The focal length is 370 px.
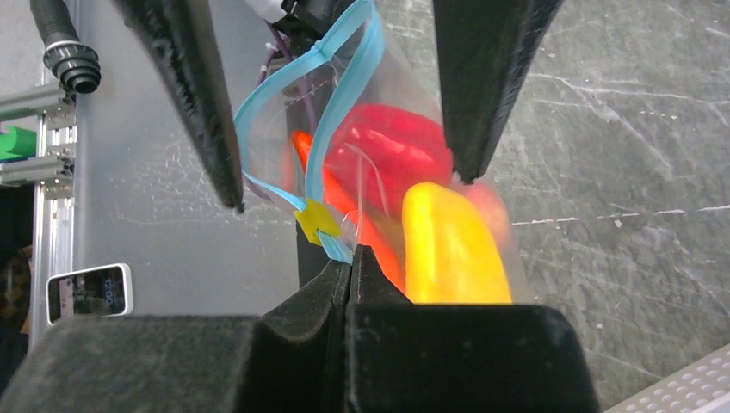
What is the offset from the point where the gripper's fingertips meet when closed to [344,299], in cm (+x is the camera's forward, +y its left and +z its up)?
(-5.9, 0.1, -0.4)

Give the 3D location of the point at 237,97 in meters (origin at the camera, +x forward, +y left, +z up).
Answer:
(0.531, 0.192, 0.153)

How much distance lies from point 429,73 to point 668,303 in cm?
36.7

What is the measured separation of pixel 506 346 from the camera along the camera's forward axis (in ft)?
0.105

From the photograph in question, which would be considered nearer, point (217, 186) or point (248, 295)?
point (217, 186)

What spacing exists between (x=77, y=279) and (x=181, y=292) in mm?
182

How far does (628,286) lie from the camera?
1.289 feet

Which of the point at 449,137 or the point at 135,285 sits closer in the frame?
the point at 449,137

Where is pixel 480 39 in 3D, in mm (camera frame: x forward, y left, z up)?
(92, -27, 41)

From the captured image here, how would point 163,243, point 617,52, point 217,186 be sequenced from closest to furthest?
point 217,186
point 617,52
point 163,243

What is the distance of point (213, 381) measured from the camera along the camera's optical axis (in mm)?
30

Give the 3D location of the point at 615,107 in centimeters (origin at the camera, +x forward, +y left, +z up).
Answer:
(41.3, -27.2, 10.8)

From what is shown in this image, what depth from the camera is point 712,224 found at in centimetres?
38.0

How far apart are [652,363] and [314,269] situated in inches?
15.10

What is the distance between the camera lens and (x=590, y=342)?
396mm

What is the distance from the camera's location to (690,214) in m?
0.385

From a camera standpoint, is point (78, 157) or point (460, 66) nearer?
point (460, 66)

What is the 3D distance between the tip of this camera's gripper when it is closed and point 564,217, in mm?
345

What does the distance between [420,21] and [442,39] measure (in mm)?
417

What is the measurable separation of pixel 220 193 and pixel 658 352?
0.467m

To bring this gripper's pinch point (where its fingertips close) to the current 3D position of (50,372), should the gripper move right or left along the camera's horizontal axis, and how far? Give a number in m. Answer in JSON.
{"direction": "left", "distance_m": 0.021}

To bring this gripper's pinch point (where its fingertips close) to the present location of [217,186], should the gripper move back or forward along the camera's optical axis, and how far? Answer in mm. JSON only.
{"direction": "back", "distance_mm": 59}

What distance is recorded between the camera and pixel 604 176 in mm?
409

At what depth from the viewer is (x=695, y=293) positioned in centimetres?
37.8

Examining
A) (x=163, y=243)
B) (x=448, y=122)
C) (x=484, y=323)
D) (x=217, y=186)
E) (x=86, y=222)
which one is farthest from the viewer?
(x=86, y=222)

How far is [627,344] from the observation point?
388 millimetres

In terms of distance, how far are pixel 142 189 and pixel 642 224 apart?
25.91 inches
